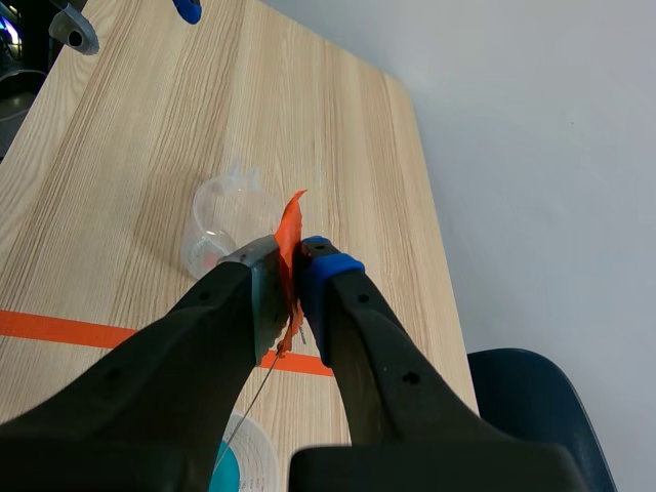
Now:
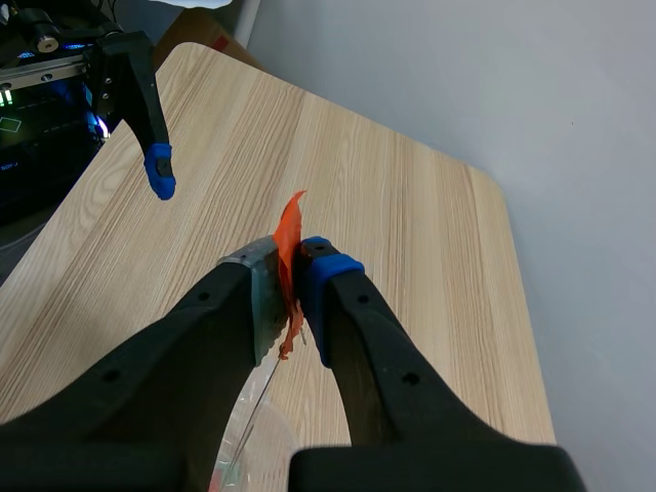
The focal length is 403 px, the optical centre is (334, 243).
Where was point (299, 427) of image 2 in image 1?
[272, 233]
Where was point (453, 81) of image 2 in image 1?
out of view
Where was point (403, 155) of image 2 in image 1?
[331, 57]
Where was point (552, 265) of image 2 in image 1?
[448, 157]
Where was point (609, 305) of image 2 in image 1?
[487, 186]
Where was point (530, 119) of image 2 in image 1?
[431, 31]
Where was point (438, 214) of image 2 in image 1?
[361, 105]
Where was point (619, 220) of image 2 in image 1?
[494, 115]
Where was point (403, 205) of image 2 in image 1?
[334, 95]
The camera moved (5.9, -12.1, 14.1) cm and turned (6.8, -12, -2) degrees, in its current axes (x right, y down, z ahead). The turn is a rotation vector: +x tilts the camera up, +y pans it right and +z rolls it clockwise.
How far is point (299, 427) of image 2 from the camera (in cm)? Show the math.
Match in image 1: (272, 233)
Lens distortion: small
Corrected for the turn = (272, 233) rotated by (-6.8, 12, 2) degrees = (356, 280)
Disparity in y = 280 - 427 = -147 px
Pixels from centre = 280 - 243 = 37 px
Depth = (focal length * move down - pixels from centre * move ahead) / disparity = (403 * (-12.1) - 37 * 14.1) / (-147) = (-4876.3 - 521.7) / (-147) = -5398 / (-147) = 36.7 cm
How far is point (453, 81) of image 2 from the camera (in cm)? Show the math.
Match in image 1: out of view, so can't triangulate
Depth ≈ 68.4 cm
